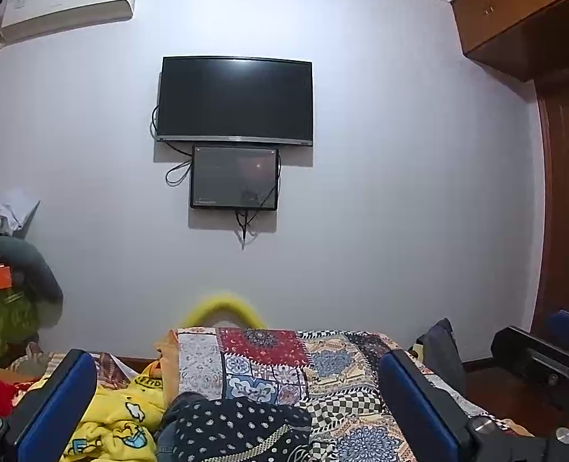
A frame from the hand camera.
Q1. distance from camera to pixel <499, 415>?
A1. about 132.3 centimetres

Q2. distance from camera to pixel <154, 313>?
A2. about 151.9 centimetres

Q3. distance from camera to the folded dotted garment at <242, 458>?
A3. about 39.2 centimetres

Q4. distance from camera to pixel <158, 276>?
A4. about 151.5 centimetres

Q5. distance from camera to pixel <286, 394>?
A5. about 72.2 centimetres

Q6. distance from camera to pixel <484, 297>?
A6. about 186.0 centimetres

